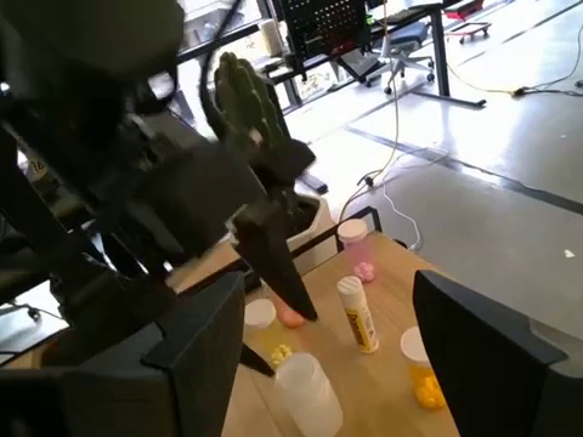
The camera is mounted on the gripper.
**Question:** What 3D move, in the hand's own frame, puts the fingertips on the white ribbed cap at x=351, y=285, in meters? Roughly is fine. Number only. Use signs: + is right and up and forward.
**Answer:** 0.03, -0.09, 0.15

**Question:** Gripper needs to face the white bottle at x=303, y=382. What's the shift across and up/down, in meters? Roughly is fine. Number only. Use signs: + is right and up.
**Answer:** -0.01, -0.13

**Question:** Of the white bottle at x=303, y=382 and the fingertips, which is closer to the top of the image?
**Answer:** the fingertips

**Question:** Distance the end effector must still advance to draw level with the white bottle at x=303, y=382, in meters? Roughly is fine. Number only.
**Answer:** 0.10

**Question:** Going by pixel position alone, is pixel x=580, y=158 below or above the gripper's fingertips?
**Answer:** above

